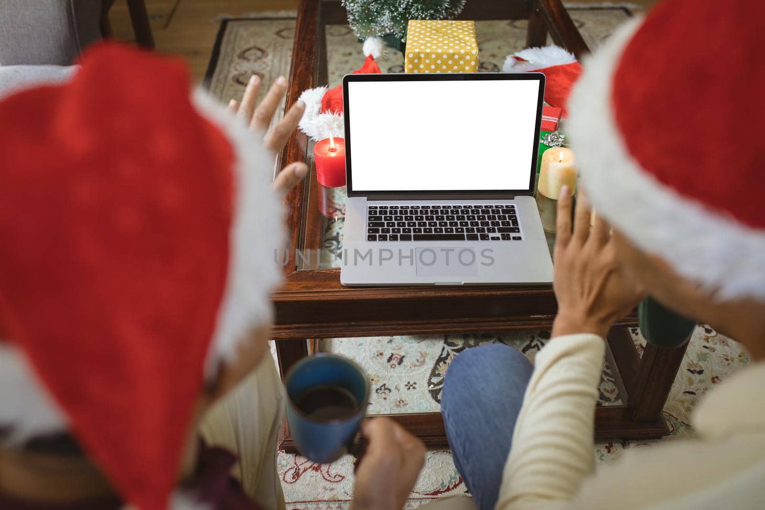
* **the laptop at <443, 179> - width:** 0.3 metres
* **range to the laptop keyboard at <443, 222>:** 1.3 metres
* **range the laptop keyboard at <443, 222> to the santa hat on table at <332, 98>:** 0.4 metres
